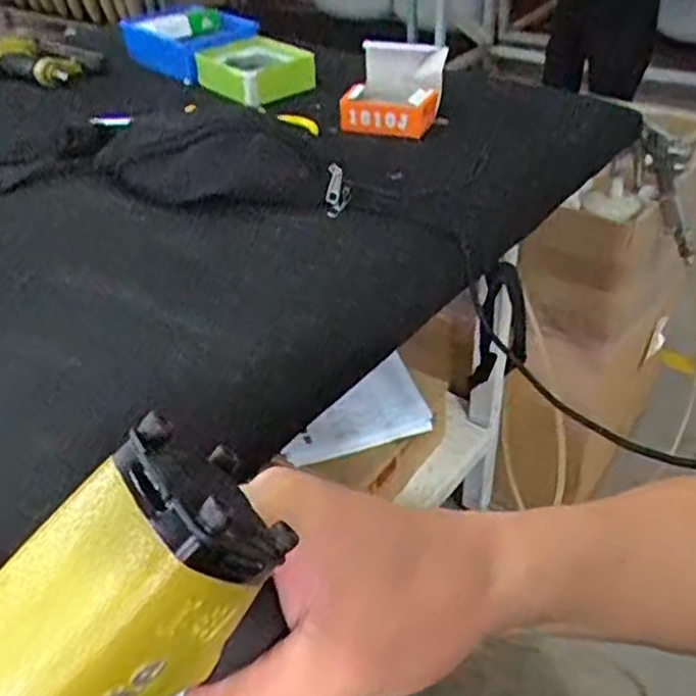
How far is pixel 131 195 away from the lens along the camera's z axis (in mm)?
730

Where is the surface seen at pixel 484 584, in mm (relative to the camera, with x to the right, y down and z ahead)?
(47, 81, 250)

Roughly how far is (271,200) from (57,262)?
208 millimetres

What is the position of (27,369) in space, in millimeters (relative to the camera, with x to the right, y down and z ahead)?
(-253, 17, 572)

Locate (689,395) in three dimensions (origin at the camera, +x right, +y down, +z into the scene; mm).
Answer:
(591, 82, 1258)

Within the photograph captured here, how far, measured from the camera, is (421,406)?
42.74 inches

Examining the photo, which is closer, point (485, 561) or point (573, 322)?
point (485, 561)

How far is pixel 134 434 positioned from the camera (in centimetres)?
18.4

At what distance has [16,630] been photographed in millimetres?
184

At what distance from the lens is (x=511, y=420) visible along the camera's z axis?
1.185 metres

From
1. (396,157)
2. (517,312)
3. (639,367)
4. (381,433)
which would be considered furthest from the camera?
(639,367)

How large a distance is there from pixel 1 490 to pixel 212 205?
335mm

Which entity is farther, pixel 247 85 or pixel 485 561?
pixel 247 85

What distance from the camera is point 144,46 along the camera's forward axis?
107.9 centimetres

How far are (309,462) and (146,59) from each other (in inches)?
25.27

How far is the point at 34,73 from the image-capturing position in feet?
3.421

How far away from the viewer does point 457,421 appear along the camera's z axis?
1.184 metres

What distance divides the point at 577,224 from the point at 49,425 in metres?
0.647

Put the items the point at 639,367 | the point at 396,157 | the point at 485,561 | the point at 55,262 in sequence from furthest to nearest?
1. the point at 639,367
2. the point at 396,157
3. the point at 55,262
4. the point at 485,561

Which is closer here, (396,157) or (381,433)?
(396,157)

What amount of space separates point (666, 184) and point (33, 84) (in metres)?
0.924

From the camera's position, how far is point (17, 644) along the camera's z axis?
18.3 centimetres

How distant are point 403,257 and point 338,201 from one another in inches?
3.65
